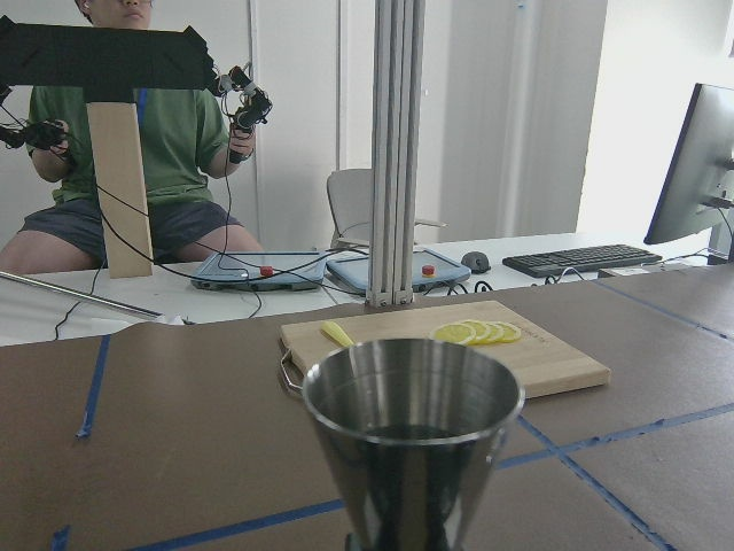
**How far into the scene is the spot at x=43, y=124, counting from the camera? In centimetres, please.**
I'd say 145.7 centimetres.

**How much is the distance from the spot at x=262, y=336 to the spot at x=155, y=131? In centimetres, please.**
roughly 112.3 centimetres

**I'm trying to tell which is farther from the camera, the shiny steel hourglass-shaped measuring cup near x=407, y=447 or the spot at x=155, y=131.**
I think the spot at x=155, y=131.

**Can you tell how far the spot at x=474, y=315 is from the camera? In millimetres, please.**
The spot at x=474, y=315 sits about 750 millimetres away.

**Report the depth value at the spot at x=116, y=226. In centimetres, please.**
It's 122.3 centimetres away.

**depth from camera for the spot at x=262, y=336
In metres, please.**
Its depth is about 0.705 metres.

